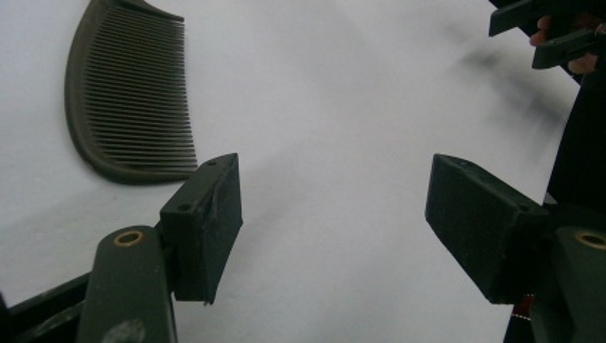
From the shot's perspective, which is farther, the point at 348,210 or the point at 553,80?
the point at 553,80

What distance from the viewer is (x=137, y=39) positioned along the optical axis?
0.170m

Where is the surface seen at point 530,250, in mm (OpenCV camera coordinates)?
(53, 18, 70)

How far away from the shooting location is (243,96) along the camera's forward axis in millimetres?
185

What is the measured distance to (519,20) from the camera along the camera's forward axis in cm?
31.0

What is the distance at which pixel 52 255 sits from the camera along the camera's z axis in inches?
4.42

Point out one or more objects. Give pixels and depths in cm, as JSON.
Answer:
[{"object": "toothed blade", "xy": [135, 107], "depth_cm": 15.1}]

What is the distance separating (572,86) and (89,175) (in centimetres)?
58.4

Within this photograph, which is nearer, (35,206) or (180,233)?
(180,233)

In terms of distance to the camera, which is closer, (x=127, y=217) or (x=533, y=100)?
(x=127, y=217)

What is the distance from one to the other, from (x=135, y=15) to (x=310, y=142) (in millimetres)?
124

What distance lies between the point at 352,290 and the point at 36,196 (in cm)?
14.2

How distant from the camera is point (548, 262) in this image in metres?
0.067

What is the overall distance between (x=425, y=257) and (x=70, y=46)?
0.731 ft

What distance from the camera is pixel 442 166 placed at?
97 millimetres

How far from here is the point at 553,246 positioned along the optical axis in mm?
66

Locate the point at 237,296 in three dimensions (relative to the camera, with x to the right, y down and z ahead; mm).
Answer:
(-27, 54, 132)

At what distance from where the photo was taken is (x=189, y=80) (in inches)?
6.83
